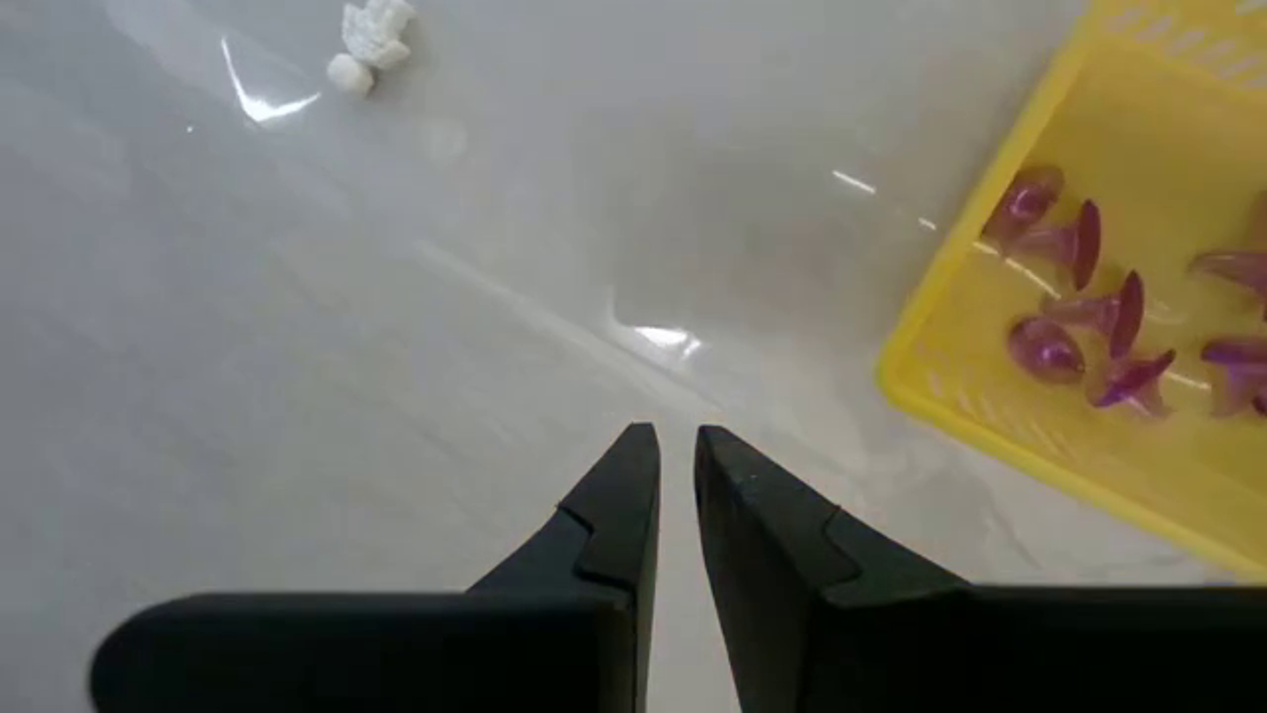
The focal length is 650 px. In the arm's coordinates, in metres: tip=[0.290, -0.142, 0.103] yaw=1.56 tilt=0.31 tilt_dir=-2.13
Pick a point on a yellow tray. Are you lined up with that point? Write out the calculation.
Yellow tray: pixel (1145, 111)
Where the gripper would land: (745, 352)
Offset right in the image: about 0.101 m
Offset up in the image: about 0.070 m
Image right, in the arm's axes = (cos(yaw), sin(yaw)) = (cos(1.56), sin(1.56)) = (0.011, 1.000)
Image up, in the arm's axes = (-sin(yaw), cos(yaw)) = (-1.000, 0.011)
Move = offset right * image right + offset up * image up = 0.101 * (0.011, 1.000) + 0.070 * (-1.000, 0.011) = (-0.069, 0.102) m
Target = tip + move = (0.290, -0.142) + (-0.069, 0.102) = (0.221, -0.040) m
Length of the move = sqrt((-0.069)^2 + 0.102^2) = 0.123 m
Lined up (within 0.02 m)? 0.123 >= 0.02, so no
